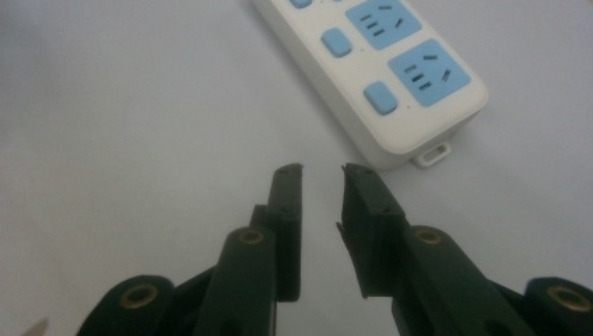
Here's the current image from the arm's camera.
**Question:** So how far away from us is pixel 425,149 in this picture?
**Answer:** 6.6 inches

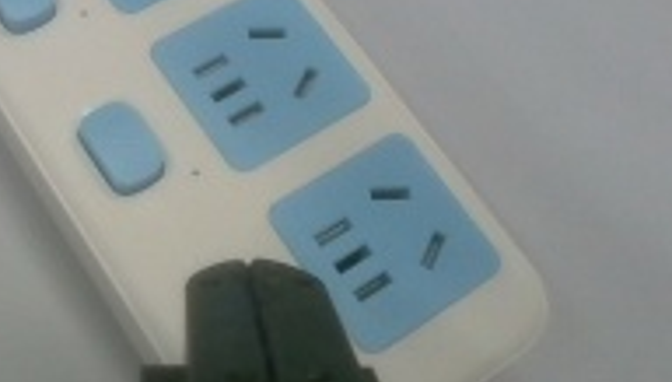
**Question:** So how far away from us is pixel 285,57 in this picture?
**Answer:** 6.3 inches

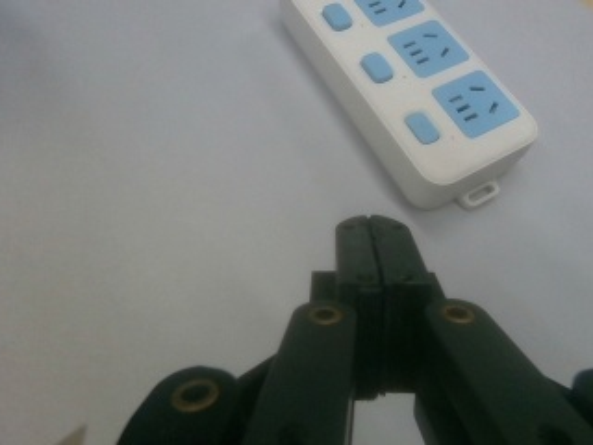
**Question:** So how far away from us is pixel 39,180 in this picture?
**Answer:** 8.6 inches

